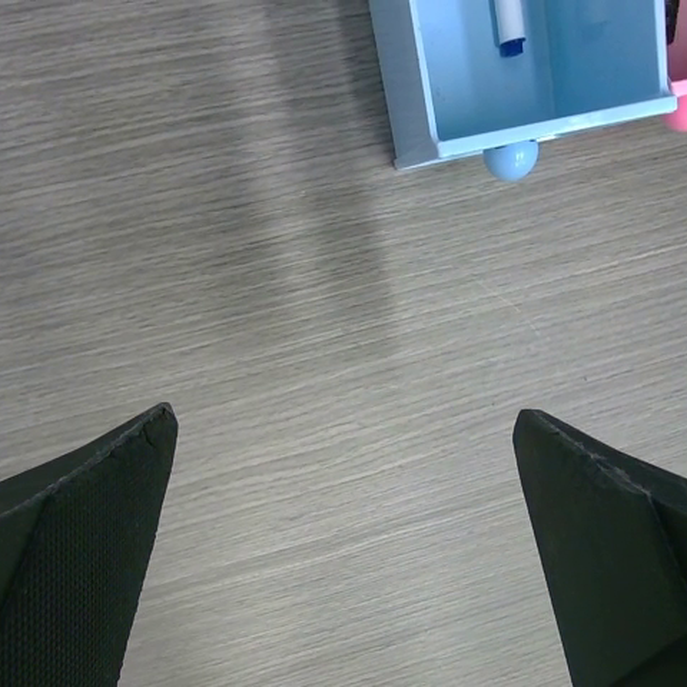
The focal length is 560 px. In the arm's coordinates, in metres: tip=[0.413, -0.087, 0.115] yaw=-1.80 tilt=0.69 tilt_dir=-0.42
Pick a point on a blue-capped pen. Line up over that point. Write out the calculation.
Blue-capped pen: pixel (511, 23)
Going straight down, the gripper lands at: (318, 344)
Offset right in the picture ≈ 0.074 m
Offset up in the picture ≈ 0.126 m
Picture right, in the arm's axes = (cos(yaw), sin(yaw)) = (cos(-1.80), sin(-1.80)) = (-0.227, -0.974)
Picture up, in the arm's axes = (-sin(yaw), cos(yaw)) = (0.974, -0.227)
Move = offset right × picture right + offset up × picture up = 0.074 × (-0.227, -0.974) + 0.126 × (0.974, -0.227) = (0.106, -0.101) m
Target = tip + move = (0.413, -0.087) + (0.106, -0.101) = (0.519, -0.188) m
Distance to move = √(0.106² + (-0.101)²) = 0.146 m
Lined up already (within 0.02 m)? 0.146 ≥ 0.02, so no
